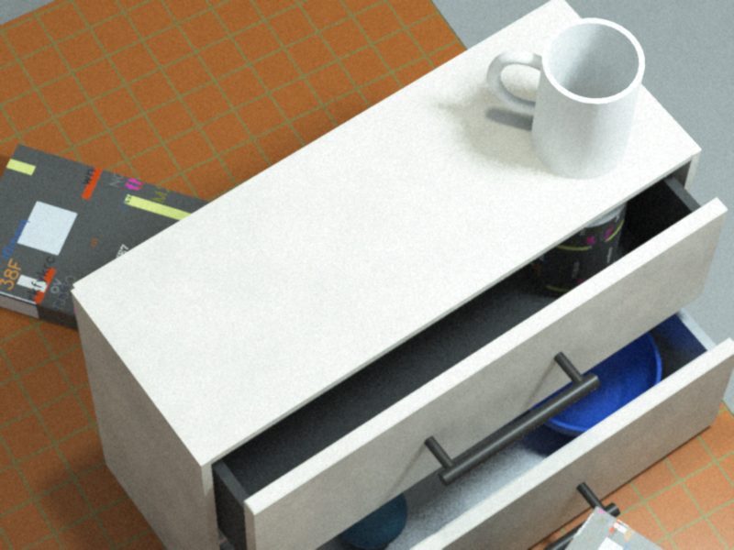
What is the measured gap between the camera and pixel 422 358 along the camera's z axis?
168.8 centimetres

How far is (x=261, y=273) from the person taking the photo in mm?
1566

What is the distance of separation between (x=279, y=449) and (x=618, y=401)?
0.314 meters

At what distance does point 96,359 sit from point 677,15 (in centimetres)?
151.1

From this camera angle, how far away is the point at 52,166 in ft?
6.257

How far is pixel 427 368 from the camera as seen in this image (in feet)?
5.525

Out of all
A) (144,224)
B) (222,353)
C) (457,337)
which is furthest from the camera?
(144,224)

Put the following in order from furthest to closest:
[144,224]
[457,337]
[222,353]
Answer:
[144,224] → [457,337] → [222,353]

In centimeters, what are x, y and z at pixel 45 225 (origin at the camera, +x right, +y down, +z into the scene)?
(-26.3, -4.1, 188.0)

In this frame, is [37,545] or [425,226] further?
[37,545]

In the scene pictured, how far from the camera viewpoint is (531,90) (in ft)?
5.386

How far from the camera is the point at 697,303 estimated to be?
8.993ft

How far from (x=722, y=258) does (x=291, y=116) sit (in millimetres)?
952

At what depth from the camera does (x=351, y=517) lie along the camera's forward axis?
5.288 feet

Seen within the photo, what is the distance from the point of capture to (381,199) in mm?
1596

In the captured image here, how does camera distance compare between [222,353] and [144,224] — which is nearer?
[222,353]

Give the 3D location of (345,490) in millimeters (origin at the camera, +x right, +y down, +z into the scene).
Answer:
(-15, 147, 1563)

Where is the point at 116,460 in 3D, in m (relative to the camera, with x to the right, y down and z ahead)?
(-0.192, 0.142, 1.758)

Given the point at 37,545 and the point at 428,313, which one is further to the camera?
the point at 37,545

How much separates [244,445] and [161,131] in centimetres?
40.0

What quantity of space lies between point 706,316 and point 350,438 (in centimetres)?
128.6

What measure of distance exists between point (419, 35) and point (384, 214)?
1.481ft

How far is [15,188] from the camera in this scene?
189.6cm
